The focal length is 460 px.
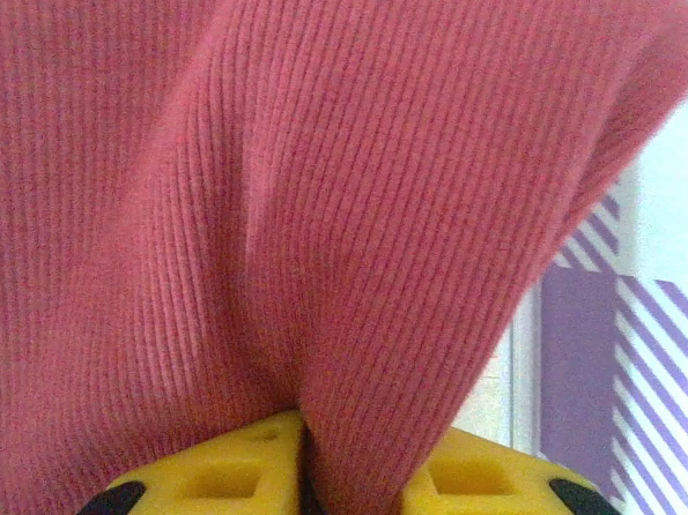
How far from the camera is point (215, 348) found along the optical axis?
7.4 cm

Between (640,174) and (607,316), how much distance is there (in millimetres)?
52

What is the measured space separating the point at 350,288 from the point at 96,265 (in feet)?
0.140

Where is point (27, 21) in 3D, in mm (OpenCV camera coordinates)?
(-44, -33, 63)

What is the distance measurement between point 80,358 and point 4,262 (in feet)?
0.064

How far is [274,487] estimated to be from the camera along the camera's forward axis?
62 mm

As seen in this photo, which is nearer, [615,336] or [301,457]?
[301,457]

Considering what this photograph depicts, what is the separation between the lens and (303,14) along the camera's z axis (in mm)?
60

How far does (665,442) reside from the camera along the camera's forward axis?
0.506 ft

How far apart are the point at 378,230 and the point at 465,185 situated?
0.49 inches

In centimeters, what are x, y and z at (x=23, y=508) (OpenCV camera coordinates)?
(-5.8, 4.5, 7.9)

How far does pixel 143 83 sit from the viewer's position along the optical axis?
0.224 ft

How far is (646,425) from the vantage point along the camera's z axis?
6.28 inches

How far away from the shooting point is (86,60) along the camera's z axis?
0.066 metres

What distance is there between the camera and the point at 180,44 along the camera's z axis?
6.7cm

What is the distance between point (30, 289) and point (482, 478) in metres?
0.079

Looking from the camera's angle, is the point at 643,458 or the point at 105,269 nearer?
the point at 105,269

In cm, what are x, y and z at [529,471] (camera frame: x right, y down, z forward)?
(2.6, 3.1, 6.5)

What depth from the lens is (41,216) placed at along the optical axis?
0.071 meters

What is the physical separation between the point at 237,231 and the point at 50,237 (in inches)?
1.22

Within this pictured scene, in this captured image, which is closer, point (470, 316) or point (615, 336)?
point (470, 316)
